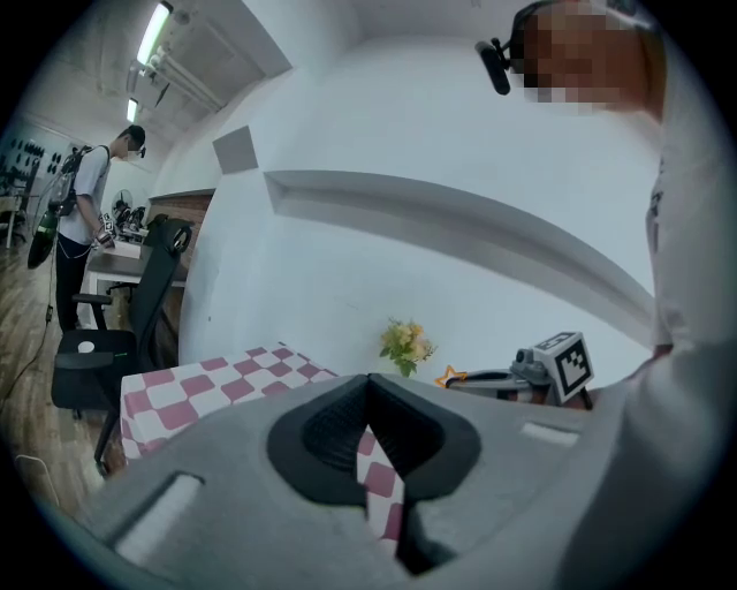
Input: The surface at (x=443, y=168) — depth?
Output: 17.0in.
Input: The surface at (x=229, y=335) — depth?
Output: 30.1in.
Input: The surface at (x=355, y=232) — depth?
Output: 26.5in.
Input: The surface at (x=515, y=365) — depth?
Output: 8.0in.
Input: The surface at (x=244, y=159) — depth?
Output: 23.9in.
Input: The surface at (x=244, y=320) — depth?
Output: 32.2in.
